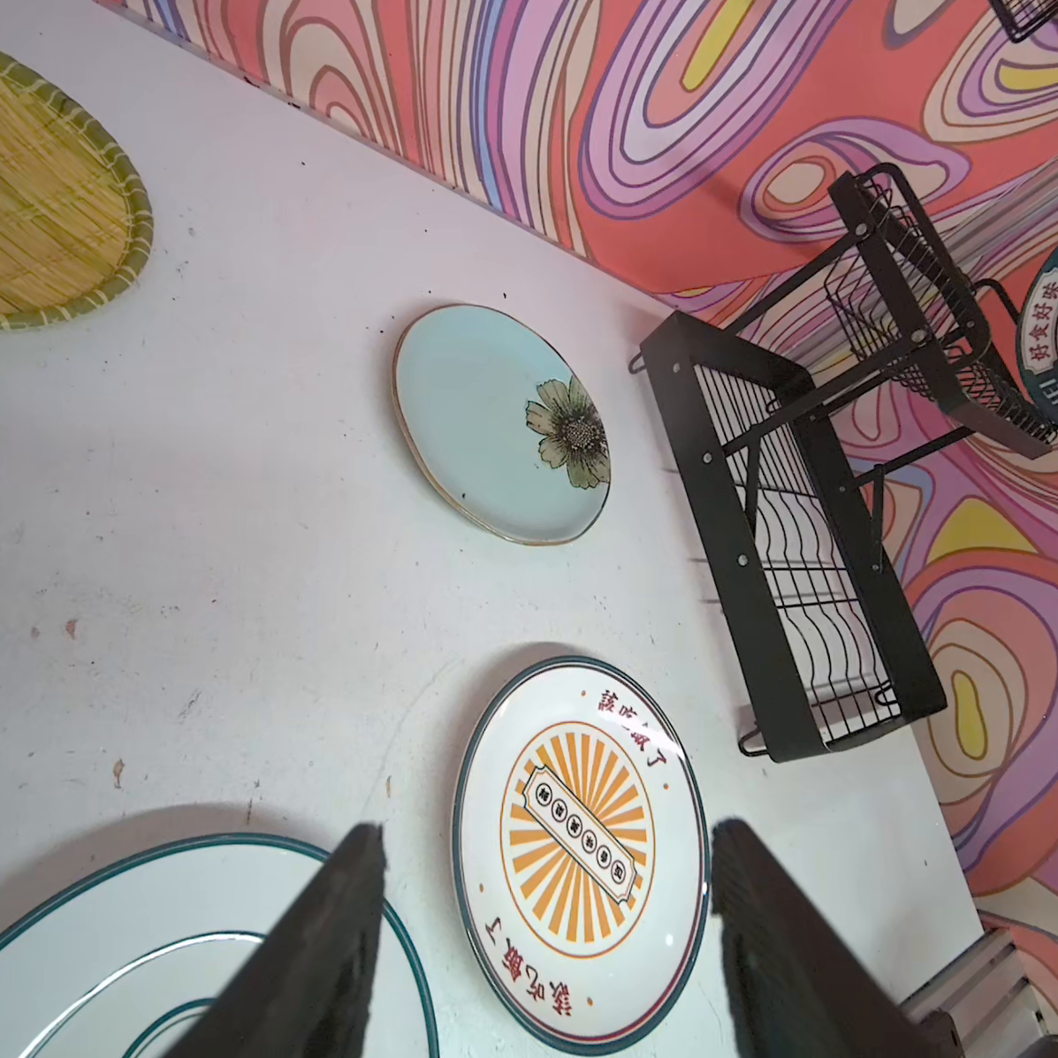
Let's figure out how wide the pale green flower plate located at (500, 417) is.
A: 7.8 in
B: 16.3 in
C: 34.1 in
A
Please tell me the depth of the Chinese-character plate located at (576, 833) as seen from the camera.
A: 14.7 in
B: 30.5 in
A
At what distance from the camera does the pale green flower plate located at (500, 417) appear?
A: 26.8 in
B: 18.9 in
B
